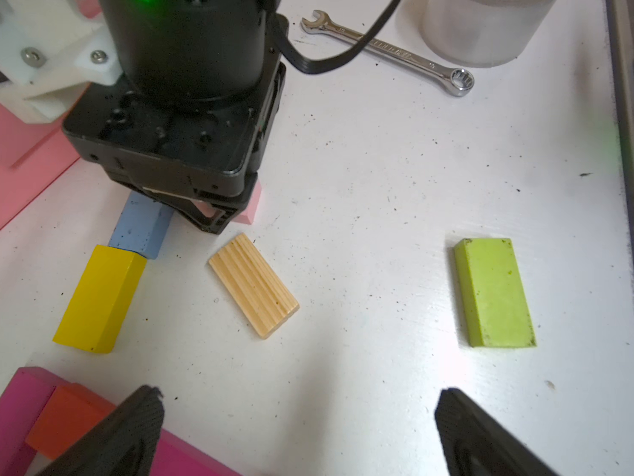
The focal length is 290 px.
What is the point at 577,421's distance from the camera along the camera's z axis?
0.536 feet

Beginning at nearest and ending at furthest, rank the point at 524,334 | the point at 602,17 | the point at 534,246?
the point at 524,334 < the point at 534,246 < the point at 602,17

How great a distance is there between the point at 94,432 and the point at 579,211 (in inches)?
10.98

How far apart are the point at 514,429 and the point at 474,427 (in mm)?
118

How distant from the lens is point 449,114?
0.23 meters

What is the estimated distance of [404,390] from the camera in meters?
0.17

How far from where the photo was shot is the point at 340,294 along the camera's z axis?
18.5 cm

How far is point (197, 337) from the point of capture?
0.578 ft

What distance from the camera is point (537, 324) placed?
181 mm

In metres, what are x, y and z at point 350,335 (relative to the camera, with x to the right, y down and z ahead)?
(0.020, 0.056, 0.177)

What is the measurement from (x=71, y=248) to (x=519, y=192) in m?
0.32

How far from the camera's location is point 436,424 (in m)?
0.10

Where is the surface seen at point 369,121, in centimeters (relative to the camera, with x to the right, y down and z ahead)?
(4.1, -8.8, 23.3)

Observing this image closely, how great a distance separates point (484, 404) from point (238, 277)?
0.513ft

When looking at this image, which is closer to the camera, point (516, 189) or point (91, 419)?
point (91, 419)

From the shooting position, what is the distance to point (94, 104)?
101 millimetres

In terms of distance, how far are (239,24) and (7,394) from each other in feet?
0.72

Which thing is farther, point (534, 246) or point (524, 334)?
point (534, 246)

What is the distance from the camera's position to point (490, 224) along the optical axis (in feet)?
0.67

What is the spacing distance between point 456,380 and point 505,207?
116 mm

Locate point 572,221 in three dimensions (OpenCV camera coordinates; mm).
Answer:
(172, -11, 204)

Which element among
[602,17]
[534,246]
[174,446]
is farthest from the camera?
[602,17]
